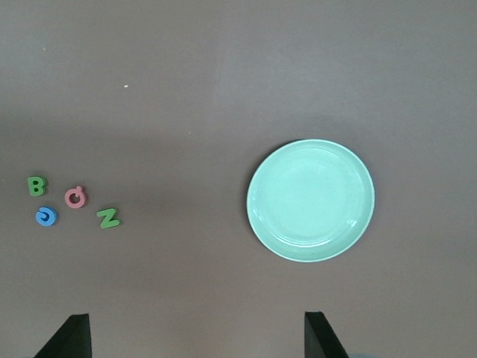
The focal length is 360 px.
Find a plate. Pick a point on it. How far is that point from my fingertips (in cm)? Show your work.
Where the fingertips would meet: pixel (197, 319), depth ≈ 16.4 cm
Plate: pixel (311, 194), depth ≈ 58.2 cm
Forward = object depth - fingertip depth = 58.2 - 16.4 = 41.8 cm
Right of the fingertips ≈ 15.5 cm
Down from the fingertips ≈ -4.8 cm
Distance = √(forward² + right² + down²) = √(41.8² + 15.5² + (-4.8)²) = 44.8 cm
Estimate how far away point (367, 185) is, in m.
0.561
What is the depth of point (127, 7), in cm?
52.9
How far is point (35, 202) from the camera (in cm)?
59.6
